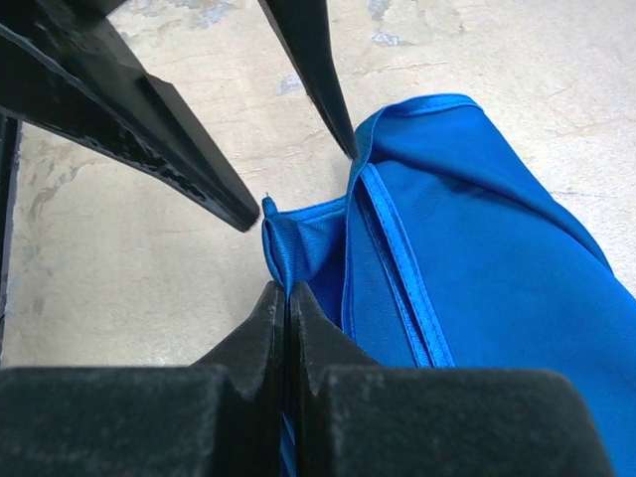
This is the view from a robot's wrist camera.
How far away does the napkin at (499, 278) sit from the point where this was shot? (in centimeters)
17.9 centimeters.

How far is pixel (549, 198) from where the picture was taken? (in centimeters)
19.4 centimeters.

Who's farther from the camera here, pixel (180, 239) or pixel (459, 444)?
Pixel (180, 239).

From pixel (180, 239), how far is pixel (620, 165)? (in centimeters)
21.4 centimeters.

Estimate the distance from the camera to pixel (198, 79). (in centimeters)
28.3 centimeters.

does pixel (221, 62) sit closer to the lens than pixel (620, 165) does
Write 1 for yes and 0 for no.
0

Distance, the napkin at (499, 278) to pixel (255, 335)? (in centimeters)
12.2 centimeters.

